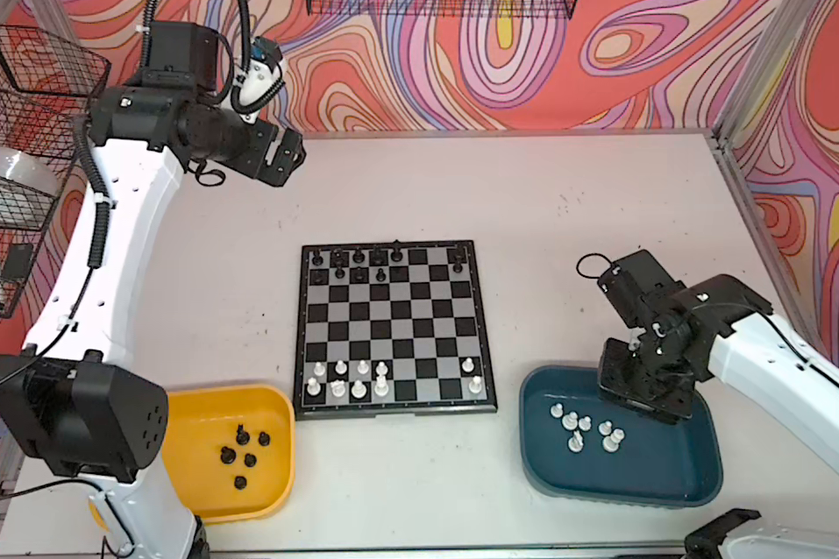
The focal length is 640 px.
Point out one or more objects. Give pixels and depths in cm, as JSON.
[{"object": "yellow plastic tray", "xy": [229, 456], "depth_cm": 84.2}, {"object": "black white chess board", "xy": [385, 329], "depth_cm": 95.6}]
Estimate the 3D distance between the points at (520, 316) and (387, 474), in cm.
31.0
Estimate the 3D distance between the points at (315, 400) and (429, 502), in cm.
20.0
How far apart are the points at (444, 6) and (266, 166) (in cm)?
51.8
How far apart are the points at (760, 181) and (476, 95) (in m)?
0.551
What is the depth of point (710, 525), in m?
0.704
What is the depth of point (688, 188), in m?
1.172
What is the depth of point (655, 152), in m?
1.282
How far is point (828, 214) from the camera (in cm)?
99.4
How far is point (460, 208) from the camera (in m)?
1.132
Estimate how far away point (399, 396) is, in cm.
88.8
